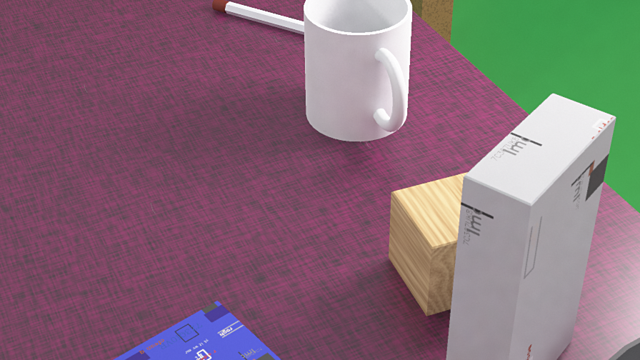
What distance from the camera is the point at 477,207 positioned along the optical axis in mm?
513

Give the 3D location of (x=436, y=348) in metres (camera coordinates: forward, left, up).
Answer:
(0.647, -0.071, -0.103)

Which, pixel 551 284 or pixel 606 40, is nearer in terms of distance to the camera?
pixel 551 284

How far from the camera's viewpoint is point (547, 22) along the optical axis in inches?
109.36

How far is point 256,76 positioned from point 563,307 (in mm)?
378

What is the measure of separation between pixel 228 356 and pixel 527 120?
0.215 meters

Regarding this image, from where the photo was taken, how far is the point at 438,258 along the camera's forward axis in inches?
25.14

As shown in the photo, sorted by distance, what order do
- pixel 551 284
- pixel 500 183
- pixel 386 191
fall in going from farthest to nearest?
pixel 386 191 > pixel 551 284 > pixel 500 183

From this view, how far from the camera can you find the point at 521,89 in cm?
253.2

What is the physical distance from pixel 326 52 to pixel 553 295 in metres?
0.278

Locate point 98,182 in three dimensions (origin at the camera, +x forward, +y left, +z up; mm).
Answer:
(778, 162, -2)

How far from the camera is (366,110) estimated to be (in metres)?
0.797

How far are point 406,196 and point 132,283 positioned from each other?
0.617ft

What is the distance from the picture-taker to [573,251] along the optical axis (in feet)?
1.898

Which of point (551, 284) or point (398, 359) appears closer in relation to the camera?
point (551, 284)

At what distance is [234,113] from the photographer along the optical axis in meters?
0.846

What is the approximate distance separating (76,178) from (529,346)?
368 mm

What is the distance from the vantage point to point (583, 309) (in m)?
0.672

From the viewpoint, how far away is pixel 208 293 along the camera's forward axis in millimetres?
686

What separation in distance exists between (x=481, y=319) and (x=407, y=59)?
29.5 centimetres

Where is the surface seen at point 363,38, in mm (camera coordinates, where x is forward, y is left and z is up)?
(758, -31, 101)

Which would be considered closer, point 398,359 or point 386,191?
point 398,359

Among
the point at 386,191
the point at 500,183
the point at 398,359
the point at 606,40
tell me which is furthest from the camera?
the point at 606,40
